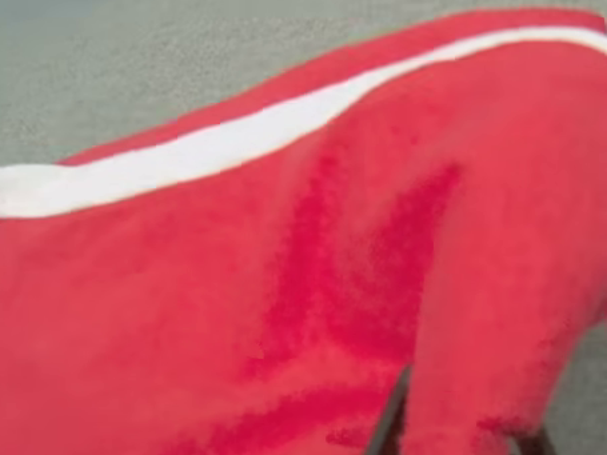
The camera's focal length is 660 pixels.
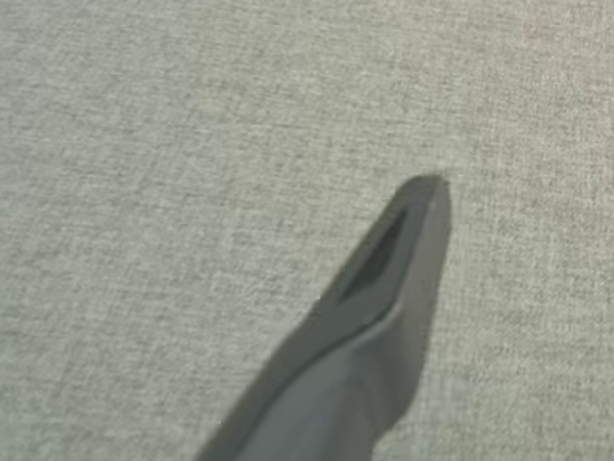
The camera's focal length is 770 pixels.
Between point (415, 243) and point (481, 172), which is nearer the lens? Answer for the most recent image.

point (415, 243)

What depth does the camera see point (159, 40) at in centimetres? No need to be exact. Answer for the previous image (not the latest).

31 centimeters

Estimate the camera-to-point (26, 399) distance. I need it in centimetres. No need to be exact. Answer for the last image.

17 centimeters

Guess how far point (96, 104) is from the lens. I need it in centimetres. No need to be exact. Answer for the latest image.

22 centimeters

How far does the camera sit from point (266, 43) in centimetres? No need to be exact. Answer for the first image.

27 centimeters

